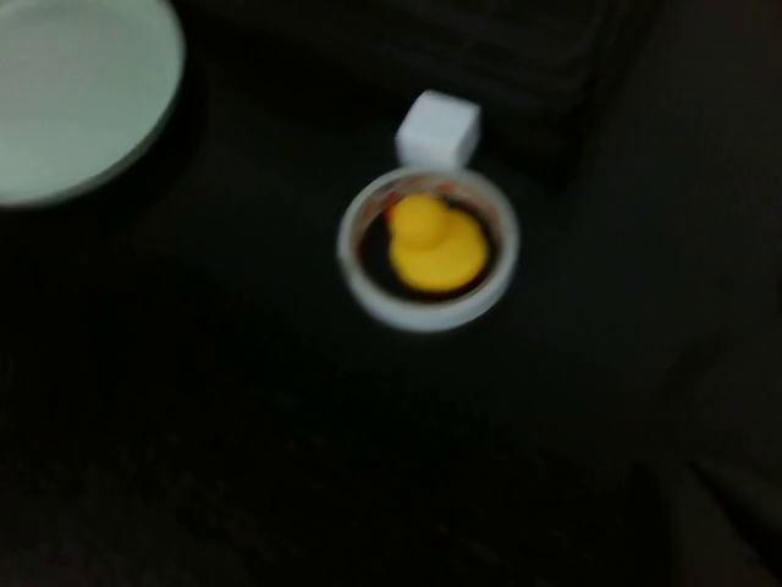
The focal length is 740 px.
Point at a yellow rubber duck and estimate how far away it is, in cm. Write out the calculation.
Location: (438, 251)
Opposite edges: (391, 244), (485, 241)
Size in pixels = sqrt((485 - 391)^2 + (244 - 241)^2) = 94 px
Actual size ≈ 5.0 cm
Depth = focal length * actual size / size in pixels = 740 * 5.0 / 94 = 39.4 cm
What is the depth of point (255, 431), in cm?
37.4
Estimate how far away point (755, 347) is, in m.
0.37
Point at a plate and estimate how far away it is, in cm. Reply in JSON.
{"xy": [91, 67], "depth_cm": 48.2}
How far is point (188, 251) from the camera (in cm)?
42.1
